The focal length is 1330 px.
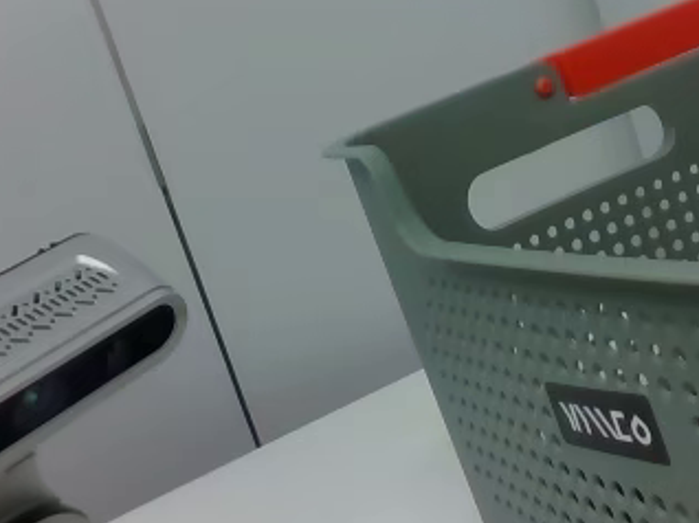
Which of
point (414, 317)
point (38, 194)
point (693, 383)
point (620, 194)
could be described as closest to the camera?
point (693, 383)

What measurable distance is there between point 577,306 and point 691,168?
0.261m

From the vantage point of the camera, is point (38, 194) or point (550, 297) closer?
point (550, 297)

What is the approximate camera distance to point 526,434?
17.74 inches

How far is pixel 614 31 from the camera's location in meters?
0.608

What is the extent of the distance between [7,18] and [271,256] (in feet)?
0.758

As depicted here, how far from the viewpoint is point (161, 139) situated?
34.66 inches

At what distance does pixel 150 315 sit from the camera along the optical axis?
39.2 centimetres

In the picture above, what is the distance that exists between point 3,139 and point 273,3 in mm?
195

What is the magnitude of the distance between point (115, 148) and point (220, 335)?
0.146 metres

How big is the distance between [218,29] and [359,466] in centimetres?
32.0

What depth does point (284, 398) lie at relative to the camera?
0.931m

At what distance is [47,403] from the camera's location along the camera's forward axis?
14.76 inches

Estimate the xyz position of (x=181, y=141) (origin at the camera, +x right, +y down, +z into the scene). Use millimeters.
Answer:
(-111, -80, 884)

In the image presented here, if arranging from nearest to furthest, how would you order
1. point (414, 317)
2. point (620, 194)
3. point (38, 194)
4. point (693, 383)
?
point (693, 383)
point (414, 317)
point (620, 194)
point (38, 194)

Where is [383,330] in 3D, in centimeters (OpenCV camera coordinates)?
(2.4, 4.9, 94.0)

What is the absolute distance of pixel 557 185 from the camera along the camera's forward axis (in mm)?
965

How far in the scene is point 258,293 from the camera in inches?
35.98

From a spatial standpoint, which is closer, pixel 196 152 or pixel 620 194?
pixel 620 194

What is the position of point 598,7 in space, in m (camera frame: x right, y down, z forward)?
(0.174, -0.177, 0.916)

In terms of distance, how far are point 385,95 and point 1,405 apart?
0.583 meters

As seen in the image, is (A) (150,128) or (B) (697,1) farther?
(A) (150,128)

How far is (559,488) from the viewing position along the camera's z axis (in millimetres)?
446
